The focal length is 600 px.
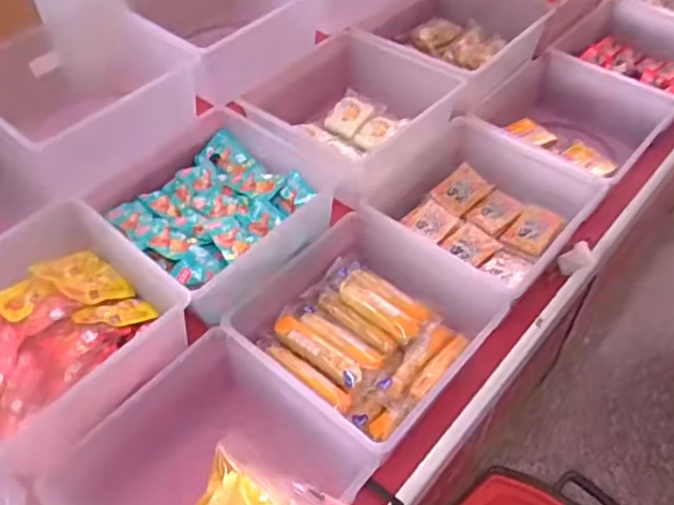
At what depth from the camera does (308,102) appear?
119.1 cm

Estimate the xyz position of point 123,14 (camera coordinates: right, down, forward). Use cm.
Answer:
(-38.3, -42.8, 107.9)

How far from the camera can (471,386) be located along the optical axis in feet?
2.875

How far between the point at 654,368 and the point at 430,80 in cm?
112.4

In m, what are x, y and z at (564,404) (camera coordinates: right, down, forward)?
(0.601, 0.403, 1.587)

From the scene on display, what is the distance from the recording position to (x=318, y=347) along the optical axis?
2.797ft

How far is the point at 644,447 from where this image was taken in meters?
1.563

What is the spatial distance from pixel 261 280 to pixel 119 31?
561 mm

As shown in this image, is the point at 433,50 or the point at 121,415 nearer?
the point at 121,415

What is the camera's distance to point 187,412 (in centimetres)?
82.0

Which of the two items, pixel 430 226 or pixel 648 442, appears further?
pixel 648 442

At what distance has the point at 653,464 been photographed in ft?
5.043

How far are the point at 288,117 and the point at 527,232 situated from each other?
1.676ft

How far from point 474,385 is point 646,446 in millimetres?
963

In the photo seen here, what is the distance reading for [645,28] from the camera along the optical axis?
4.388 ft

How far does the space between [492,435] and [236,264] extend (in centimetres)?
99.0

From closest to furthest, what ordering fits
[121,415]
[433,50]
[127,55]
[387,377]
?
[121,415]
[387,377]
[127,55]
[433,50]

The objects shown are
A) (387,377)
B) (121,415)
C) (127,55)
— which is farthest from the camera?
(127,55)

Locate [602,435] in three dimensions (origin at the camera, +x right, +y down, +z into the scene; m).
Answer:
(0.689, 0.475, 1.556)

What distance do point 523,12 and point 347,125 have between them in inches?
16.77

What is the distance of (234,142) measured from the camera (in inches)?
40.08

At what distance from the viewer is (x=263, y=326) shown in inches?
35.56
